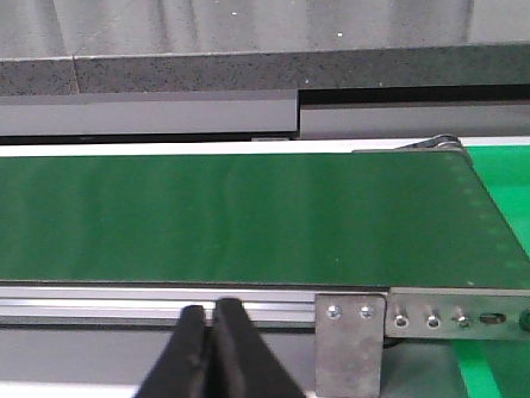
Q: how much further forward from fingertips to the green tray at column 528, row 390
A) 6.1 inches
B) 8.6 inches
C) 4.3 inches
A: A
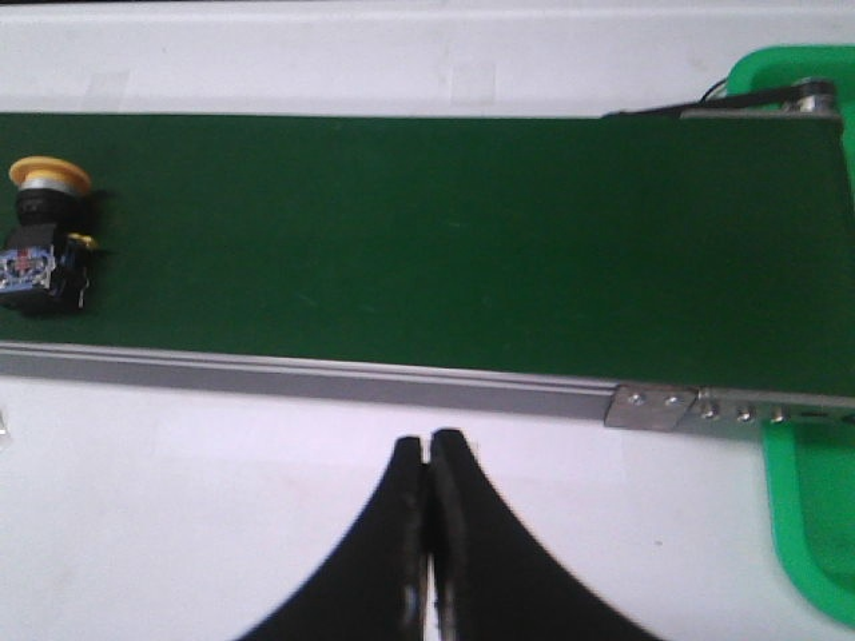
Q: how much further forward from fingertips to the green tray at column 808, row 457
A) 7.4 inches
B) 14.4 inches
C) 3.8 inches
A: A
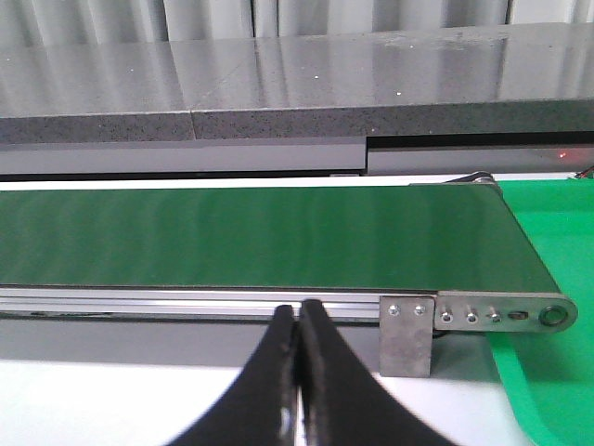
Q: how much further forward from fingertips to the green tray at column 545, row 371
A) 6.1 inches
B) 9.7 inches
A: A
